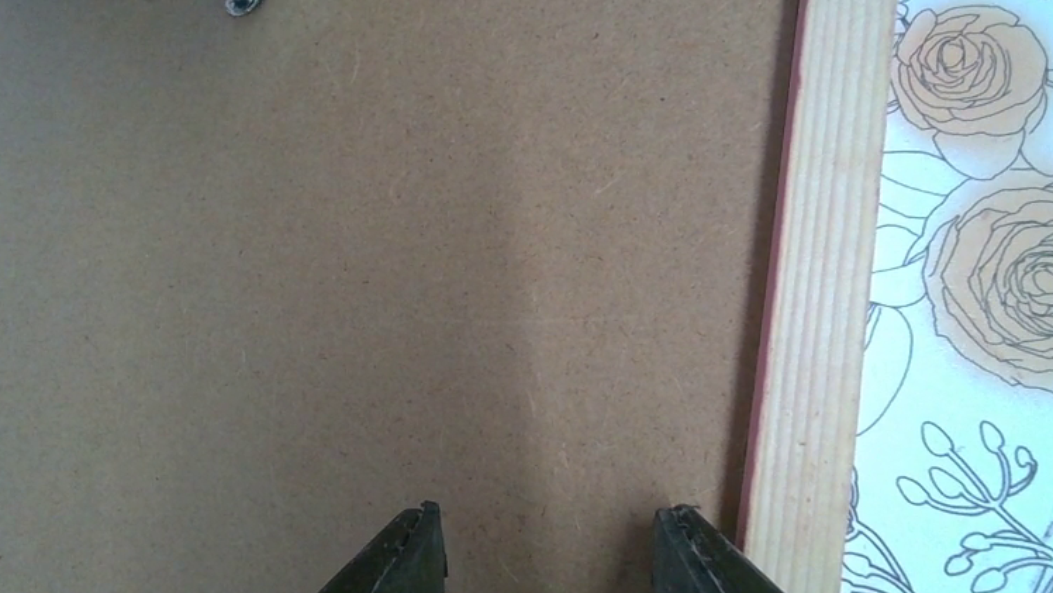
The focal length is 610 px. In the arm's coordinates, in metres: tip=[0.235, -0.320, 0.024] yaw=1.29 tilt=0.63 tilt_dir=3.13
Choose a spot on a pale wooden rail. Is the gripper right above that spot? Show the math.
Pale wooden rail: at (808, 365)
Where the gripper would land: (564, 526)
Offset right in the image ≈ 0.044 m
Offset up in the image ≈ 0.028 m
Image right, in the arm's axes = (cos(yaw), sin(yaw)) = (cos(1.29), sin(1.29)) = (0.277, 0.961)
Image up, in the arm's axes = (-sin(yaw), cos(yaw)) = (-0.961, 0.277)
Move = offset right · image right + offset up · image up = 0.044 · (0.277, 0.961) + 0.028 · (-0.961, 0.277) = (-0.015, 0.050) m
Target = tip + move = (0.235, -0.320) + (-0.015, 0.050) = (0.220, -0.270) m
Length of the move = √((-0.015)² + 0.050²) = 0.052 m
Lined up (within 0.02 m)? 0.052 ≥ 0.02, so no
